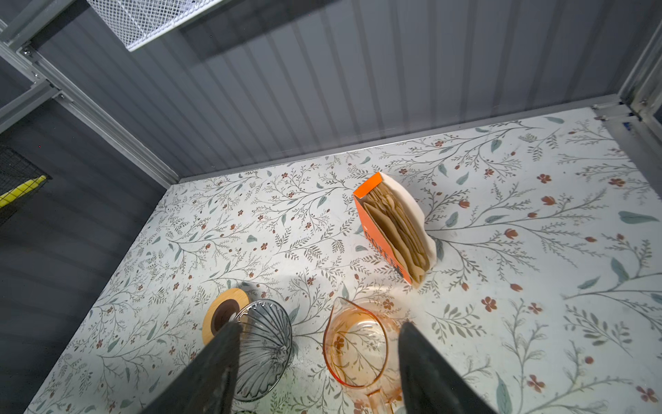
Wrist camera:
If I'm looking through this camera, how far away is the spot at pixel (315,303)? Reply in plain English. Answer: From where the picture was taken, the spot at pixel (315,303) is about 391 mm away.
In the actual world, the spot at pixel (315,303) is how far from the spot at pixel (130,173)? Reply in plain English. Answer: The Euclidean distance from the spot at pixel (315,303) to the spot at pixel (130,173) measures 756 mm.
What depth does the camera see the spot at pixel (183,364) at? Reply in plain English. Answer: Along the camera's viewing axis, the spot at pixel (183,364) is 422 mm out.
